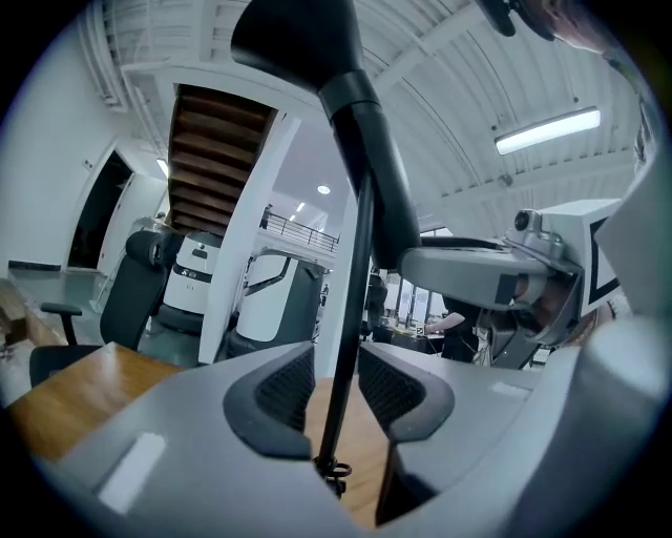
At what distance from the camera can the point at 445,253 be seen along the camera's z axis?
3.56 inches

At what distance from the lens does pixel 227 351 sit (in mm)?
1208

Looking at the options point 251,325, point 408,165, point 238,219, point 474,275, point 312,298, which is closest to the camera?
point 474,275

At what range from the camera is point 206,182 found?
68.04 inches

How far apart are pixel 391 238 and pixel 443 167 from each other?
2465 mm

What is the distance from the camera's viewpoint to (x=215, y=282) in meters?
0.905

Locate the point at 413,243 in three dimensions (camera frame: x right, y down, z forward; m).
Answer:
(0.060, -0.018, 0.116)

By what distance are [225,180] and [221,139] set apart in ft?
1.912

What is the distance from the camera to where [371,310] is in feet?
7.193

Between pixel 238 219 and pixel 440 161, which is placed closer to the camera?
pixel 238 219

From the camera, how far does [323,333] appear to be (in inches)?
45.61

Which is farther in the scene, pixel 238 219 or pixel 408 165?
pixel 408 165

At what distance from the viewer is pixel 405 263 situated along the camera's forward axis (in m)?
0.108

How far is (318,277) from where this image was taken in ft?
4.913

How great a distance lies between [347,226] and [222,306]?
46.67 inches

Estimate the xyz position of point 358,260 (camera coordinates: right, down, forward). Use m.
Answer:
(0.015, -0.005, 0.106)

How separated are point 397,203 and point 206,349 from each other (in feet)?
4.413

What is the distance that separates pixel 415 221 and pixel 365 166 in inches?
2.22

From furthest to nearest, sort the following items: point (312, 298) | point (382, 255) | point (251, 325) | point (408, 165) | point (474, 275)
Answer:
1. point (408, 165)
2. point (312, 298)
3. point (251, 325)
4. point (382, 255)
5. point (474, 275)

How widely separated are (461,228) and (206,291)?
4271 millimetres

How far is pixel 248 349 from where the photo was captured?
1.165 m

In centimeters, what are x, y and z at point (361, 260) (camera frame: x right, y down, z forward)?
(1.7, -0.4, 10.3)

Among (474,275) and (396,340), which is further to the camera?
(396,340)
